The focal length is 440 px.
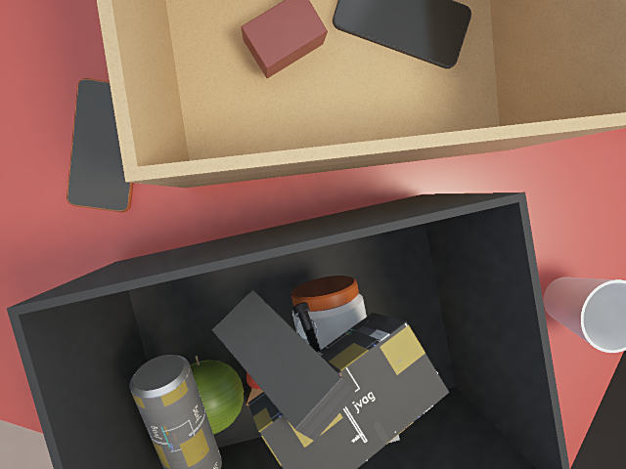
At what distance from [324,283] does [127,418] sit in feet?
0.781

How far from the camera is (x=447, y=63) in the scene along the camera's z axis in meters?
0.529

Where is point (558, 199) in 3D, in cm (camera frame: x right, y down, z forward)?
(31.7, -4.5, 57.0)

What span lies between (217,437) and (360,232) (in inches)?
14.64

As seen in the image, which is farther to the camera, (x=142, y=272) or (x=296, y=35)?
(x=296, y=35)

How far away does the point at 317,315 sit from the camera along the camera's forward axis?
1.401ft

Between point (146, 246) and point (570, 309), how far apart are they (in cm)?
50.1

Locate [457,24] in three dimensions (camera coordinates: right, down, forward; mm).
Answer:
(172, -250, 526)

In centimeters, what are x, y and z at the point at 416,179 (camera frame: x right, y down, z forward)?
(12.8, -6.9, 54.8)

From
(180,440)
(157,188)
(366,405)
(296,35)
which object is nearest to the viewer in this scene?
(366,405)

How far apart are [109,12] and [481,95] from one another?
16.77 inches

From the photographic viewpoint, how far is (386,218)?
0.357 m

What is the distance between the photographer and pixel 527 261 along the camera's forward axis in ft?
1.113

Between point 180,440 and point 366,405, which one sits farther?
point 180,440

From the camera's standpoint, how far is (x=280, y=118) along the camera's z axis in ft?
1.715

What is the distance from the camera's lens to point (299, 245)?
0.319 m

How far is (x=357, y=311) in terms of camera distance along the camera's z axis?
43.6 centimetres

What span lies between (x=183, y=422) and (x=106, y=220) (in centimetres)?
25.4

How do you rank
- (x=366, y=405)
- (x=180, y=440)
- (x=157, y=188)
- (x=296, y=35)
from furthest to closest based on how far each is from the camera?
1. (x=157, y=188)
2. (x=296, y=35)
3. (x=180, y=440)
4. (x=366, y=405)

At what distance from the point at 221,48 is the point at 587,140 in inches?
18.49

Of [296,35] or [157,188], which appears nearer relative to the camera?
[296,35]

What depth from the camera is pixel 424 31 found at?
52.3 cm

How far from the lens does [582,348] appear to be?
591 mm
